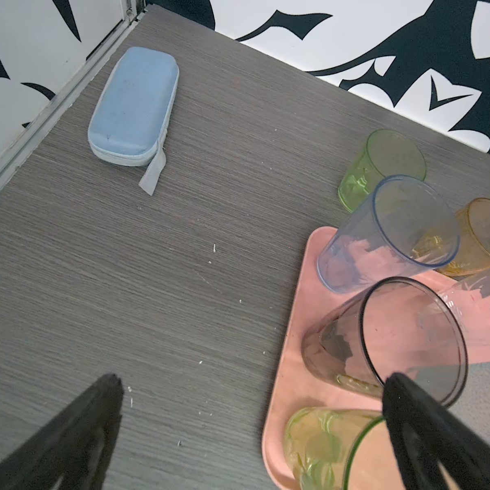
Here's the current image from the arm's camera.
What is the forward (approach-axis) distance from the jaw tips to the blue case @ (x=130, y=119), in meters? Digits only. 0.30
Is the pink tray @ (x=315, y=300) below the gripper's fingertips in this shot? no
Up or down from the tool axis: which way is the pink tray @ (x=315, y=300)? down
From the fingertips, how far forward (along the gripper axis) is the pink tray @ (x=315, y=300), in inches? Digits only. 8
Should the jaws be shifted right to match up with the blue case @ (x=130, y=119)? no
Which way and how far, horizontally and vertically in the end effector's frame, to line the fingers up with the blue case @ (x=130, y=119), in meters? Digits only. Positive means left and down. 0.14, -0.05
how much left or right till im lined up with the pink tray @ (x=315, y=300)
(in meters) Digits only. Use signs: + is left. -0.08
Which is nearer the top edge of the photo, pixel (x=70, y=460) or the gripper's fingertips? the gripper's fingertips
